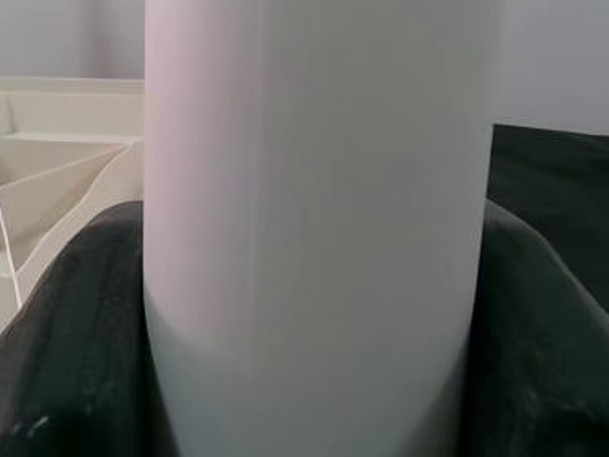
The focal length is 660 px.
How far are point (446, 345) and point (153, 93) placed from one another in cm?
3.7

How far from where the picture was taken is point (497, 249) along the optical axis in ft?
0.238

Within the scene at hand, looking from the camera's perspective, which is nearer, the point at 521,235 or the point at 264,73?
the point at 264,73

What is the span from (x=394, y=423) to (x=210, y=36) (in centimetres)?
3.9

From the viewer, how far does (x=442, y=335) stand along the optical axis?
2.53 inches

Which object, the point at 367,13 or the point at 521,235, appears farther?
the point at 521,235

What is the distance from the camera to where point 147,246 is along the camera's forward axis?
2.55 inches

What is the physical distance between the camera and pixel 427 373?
6.4 cm

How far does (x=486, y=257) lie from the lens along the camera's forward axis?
0.236 feet

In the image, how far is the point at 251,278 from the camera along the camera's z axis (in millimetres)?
58

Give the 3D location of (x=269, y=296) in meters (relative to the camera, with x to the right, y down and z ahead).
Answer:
(-0.003, 0.006, 0.058)

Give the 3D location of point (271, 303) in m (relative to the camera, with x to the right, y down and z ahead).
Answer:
(-0.003, 0.006, 0.058)

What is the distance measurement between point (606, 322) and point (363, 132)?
3.0cm

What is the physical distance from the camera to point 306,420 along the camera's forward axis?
6.2cm

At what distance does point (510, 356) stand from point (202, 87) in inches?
1.45

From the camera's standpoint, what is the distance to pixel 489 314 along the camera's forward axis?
67mm

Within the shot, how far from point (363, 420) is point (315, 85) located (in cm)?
3.1

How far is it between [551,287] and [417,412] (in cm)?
1.8

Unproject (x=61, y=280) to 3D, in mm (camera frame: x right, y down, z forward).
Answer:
(-25, 5, 67)

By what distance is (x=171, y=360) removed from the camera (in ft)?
0.209
